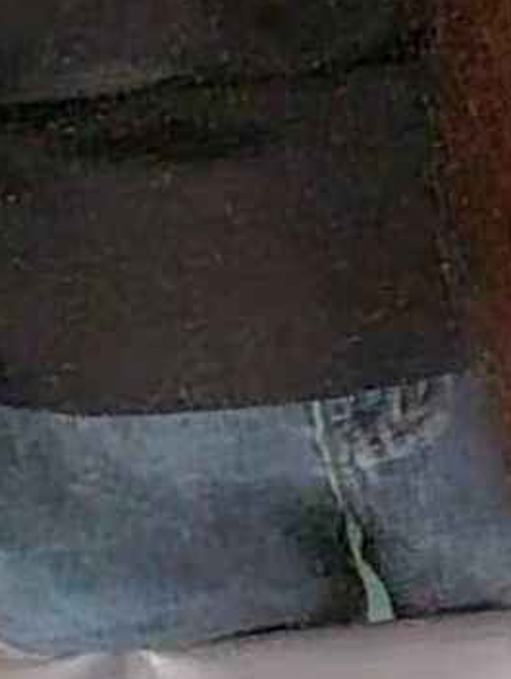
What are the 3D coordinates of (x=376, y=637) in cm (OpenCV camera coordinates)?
(4.6, 11.3, 50.6)

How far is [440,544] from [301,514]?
6.0 centimetres

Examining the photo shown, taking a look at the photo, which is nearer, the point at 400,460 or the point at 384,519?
the point at 400,460

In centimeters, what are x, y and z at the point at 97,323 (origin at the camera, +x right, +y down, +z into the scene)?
(-4.3, -0.5, 36.8)

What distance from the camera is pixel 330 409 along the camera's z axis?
0.38 m

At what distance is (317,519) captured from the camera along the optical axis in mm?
445

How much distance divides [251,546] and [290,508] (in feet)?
0.09

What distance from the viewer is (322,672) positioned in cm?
50.1

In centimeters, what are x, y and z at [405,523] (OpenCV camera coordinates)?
(5.1, 6.2, 45.0)

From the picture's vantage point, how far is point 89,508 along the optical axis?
41.5 cm

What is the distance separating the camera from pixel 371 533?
0.46 m

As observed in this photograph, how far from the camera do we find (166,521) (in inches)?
16.75

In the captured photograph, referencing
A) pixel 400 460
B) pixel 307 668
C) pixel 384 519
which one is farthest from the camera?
pixel 307 668

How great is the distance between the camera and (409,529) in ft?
1.50

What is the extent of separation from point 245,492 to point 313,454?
3.0 cm

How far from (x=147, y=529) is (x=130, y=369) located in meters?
0.08

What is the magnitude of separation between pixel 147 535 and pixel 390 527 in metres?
0.08

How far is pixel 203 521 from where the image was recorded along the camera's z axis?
43.1cm

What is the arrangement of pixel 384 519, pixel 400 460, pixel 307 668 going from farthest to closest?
pixel 307 668, pixel 384 519, pixel 400 460

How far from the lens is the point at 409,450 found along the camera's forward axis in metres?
0.40

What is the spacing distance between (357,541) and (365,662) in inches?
2.53

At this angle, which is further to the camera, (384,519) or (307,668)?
(307,668)
